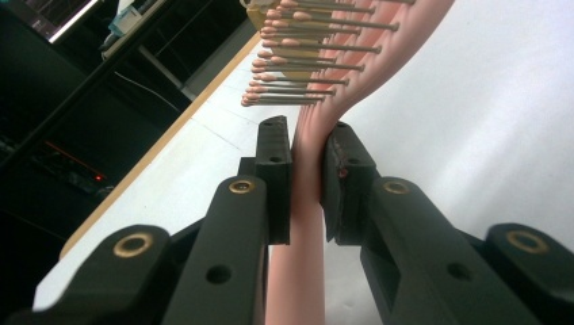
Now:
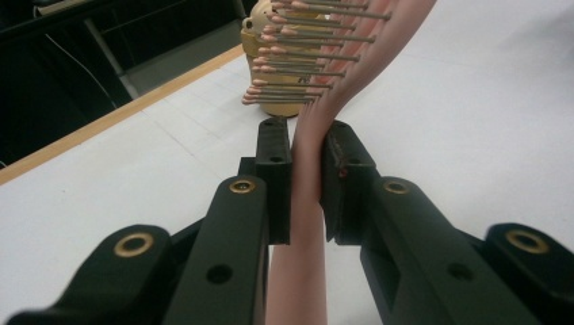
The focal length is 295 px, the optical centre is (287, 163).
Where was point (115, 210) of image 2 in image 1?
[183, 215]
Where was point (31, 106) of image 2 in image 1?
[124, 136]
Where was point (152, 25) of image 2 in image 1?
[194, 32]
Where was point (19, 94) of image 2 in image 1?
[113, 129]
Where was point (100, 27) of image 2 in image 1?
[154, 50]
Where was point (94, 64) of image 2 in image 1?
[158, 85]
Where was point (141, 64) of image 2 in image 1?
[195, 72]
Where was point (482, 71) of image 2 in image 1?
out of view
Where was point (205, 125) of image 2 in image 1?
[244, 115]
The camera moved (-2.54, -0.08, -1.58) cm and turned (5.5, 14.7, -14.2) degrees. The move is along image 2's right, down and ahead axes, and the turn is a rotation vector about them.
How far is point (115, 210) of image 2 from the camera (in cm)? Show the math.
Same point in image 1: (183, 215)
Lens distortion: small
With the camera's turn undone = (183, 215) rotated by (-5.5, -14.7, 14.2) degrees = (69, 212)
Disparity in x = 69 − 115 = -46 px
Pixels from centre = 69 − 287 = -218 px
Depth = (focal length × move right − pixels from centre × move ahead) ÷ disparity = (295 × (-2.54) − (-218) × (-1.58)) ÷ (-46) = (-749.3 − 344.44) ÷ (-46) = -1093.74 ÷ (-46) = 23.8 cm
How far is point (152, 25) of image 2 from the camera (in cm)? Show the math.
Same point in image 1: (194, 32)
Lens distortion: small
With the camera's turn undone = (194, 32) rotated by (-5.5, -14.7, 14.2) degrees = (144, 23)
Disparity in x = 144 − 152 = -8 px, too small to triangulate
Depth ≈ 150.1 cm
